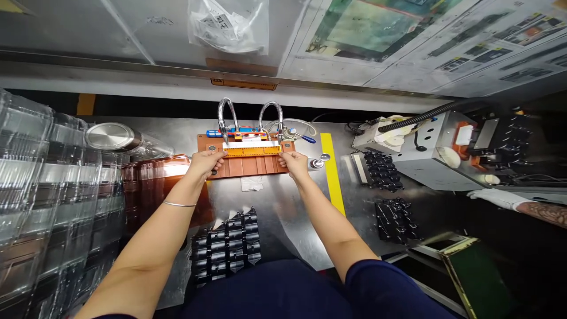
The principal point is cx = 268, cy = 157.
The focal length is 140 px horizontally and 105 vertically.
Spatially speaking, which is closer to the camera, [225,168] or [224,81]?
[224,81]

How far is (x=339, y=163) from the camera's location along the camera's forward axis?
58.5 centimetres

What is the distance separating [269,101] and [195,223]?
0.531 m

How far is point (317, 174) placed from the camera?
0.564 meters

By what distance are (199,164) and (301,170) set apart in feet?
0.807

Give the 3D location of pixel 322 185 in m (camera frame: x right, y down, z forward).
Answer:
(0.213, 0.147, 0.554)

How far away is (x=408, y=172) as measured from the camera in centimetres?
57.7

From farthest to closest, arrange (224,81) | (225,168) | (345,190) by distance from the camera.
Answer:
(345,190) > (225,168) > (224,81)

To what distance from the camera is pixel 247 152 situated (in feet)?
1.300

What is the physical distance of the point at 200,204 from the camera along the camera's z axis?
1.436 feet

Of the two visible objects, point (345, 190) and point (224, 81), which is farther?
point (345, 190)

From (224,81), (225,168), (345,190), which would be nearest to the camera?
(224,81)

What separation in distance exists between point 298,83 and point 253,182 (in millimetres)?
380

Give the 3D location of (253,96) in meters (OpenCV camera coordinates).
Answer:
(-0.038, -0.211, 0.366)

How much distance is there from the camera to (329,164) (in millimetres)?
566

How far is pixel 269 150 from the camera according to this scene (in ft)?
1.348

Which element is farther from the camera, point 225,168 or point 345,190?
point 345,190

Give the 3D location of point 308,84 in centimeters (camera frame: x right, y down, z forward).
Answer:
(9.4, -22.6, 32.9)

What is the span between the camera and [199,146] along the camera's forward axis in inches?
17.78

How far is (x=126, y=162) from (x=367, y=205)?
88.3cm

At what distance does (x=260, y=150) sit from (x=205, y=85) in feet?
0.793

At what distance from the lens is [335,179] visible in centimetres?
55.6

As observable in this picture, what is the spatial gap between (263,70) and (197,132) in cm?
33.8
